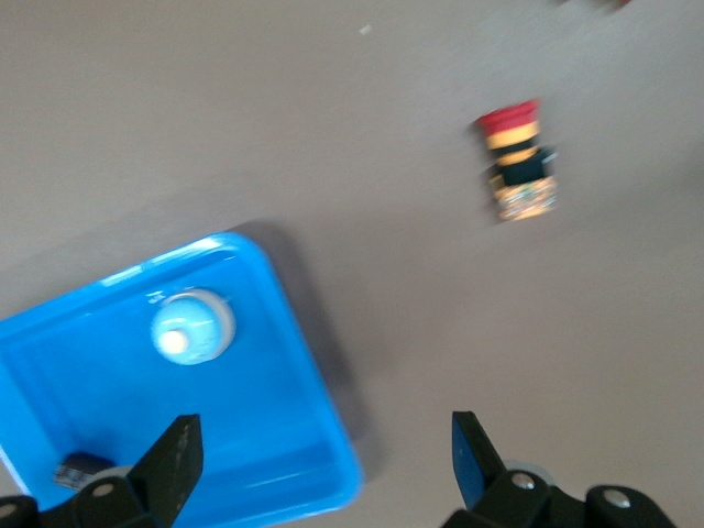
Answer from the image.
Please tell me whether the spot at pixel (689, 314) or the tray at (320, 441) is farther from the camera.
tray at (320, 441)

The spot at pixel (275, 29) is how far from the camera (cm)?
31.6

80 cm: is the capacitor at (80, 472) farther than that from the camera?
no

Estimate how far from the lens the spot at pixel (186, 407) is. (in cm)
40.1

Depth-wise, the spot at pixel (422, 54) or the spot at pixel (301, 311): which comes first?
spot at pixel (422, 54)

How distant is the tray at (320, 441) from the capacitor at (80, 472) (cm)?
22.9

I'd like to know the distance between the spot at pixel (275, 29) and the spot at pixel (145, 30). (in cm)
10.4

